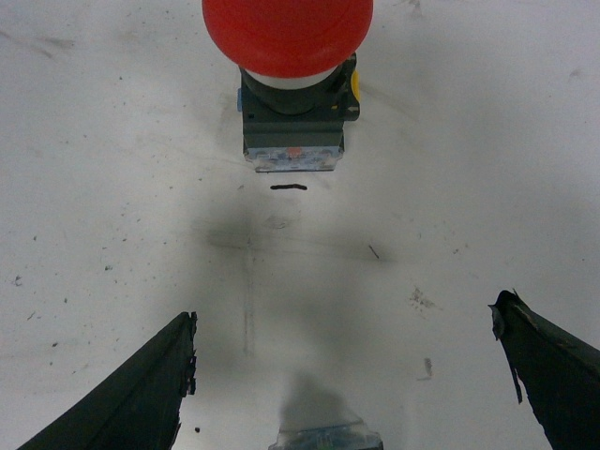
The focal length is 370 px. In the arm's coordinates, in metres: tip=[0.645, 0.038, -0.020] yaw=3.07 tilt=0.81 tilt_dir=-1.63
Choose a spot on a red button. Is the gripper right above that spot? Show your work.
Red button: pixel (276, 37)
Spot straight below the gripper: (321, 320)
Error right in the picture ≈ -0.014 m
Error up in the picture ≈ 0.053 m
Picture right, in the arm's axes = (cos(yaw), sin(yaw)) = (cos(3.07), sin(3.07)) = (-0.997, 0.072)
Picture up, in the arm's axes = (-sin(yaw), cos(yaw)) = (-0.072, -0.997)
Move = error right × picture right + error up × picture up = -0.014 × (-0.997, 0.072) + 0.053 × (-0.072, -0.997) = (0.010, -0.054) m
Goal = tip + move = (0.645, 0.038) + (0.010, -0.054) = (0.655, -0.016) m
Distance to move = √(0.010² + (-0.054)²) = 0.055 m
Lined up (within 0.02 m)? 0.055 ≥ 0.02, so no
